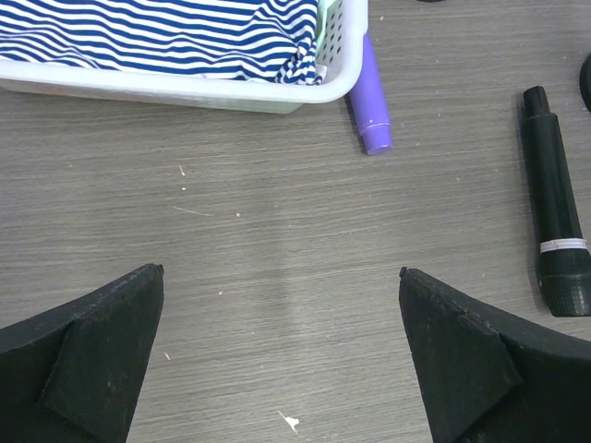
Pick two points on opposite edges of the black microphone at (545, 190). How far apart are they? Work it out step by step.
Physical size ≈ 22.1 cm
Edges: (523, 102), (577, 316)
Apparent size = √((577 - 523)² + (316 - 102)²) = 221 px
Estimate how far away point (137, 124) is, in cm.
37.7
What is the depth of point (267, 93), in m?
0.286
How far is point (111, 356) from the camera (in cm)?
10.4
